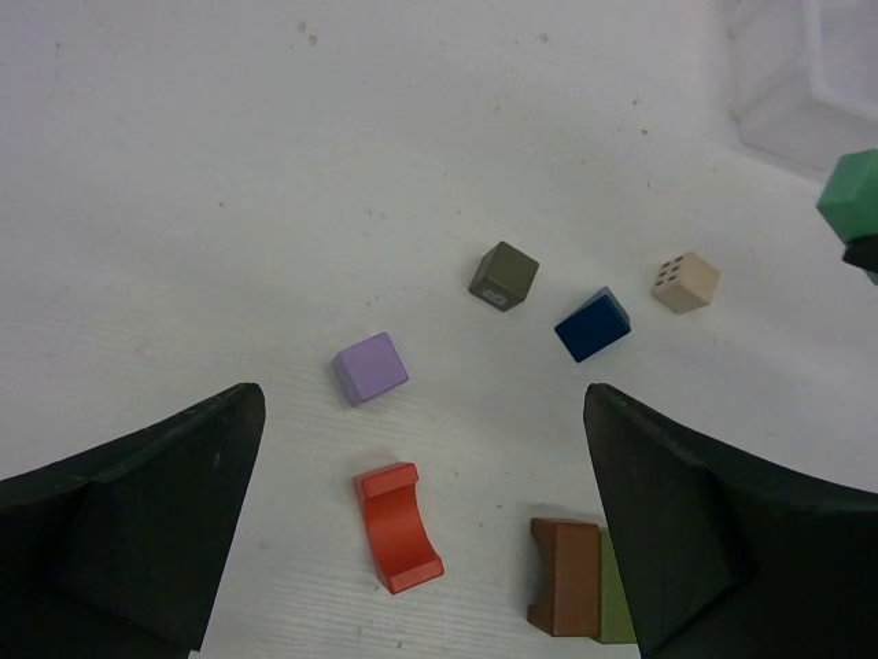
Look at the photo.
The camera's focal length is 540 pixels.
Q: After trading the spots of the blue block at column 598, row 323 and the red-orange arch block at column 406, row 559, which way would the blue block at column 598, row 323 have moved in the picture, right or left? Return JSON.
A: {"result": "left"}
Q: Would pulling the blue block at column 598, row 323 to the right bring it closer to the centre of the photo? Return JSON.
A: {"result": "no"}
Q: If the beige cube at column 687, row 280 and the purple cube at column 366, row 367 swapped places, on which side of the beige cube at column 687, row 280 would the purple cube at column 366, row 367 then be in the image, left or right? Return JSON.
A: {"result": "right"}
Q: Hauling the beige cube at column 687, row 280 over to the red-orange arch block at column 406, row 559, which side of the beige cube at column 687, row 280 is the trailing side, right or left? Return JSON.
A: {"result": "right"}
